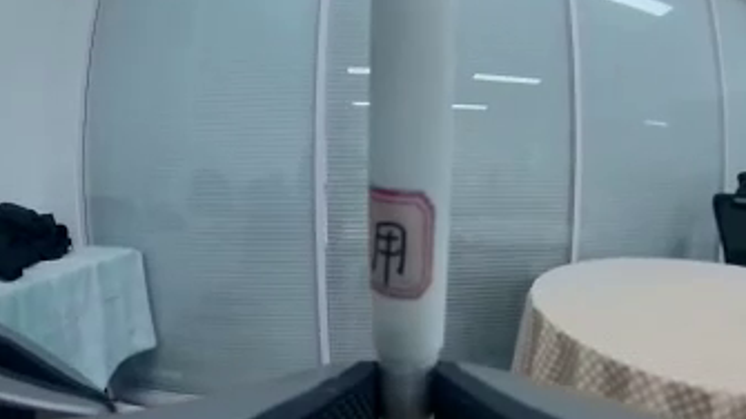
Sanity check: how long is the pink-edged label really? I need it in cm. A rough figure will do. 3
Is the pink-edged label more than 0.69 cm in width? Yep.
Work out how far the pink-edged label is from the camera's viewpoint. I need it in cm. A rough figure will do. 9
